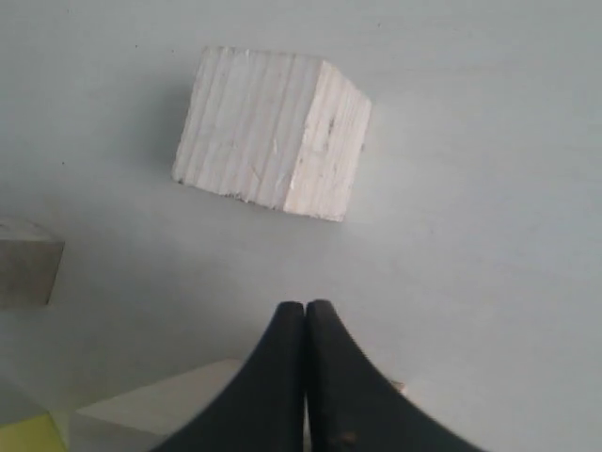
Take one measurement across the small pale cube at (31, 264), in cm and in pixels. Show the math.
Physical size: about 4.7 cm
Edge pixels: (31, 223), (31, 306)
Size in pixels = 306 - 223 = 83 px
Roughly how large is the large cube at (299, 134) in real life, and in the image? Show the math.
Physical size: about 6.7 cm
Edge pixels: (190, 106), (360, 150)
Size in pixels = sqrt((360 - 190)^2 + (150 - 106)^2) = 176 px
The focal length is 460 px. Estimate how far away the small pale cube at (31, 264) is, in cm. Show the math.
Distance = focal length * physical size / size in pixels = 460 * 4.7 / 83 = 26.0 cm
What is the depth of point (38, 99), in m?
0.28
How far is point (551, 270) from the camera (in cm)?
15.3
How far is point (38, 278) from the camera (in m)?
0.26
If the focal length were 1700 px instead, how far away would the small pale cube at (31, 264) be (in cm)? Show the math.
Distance = focal length * physical size / size in pixels = 1700 * 4.7 / 83 = 96.3 cm
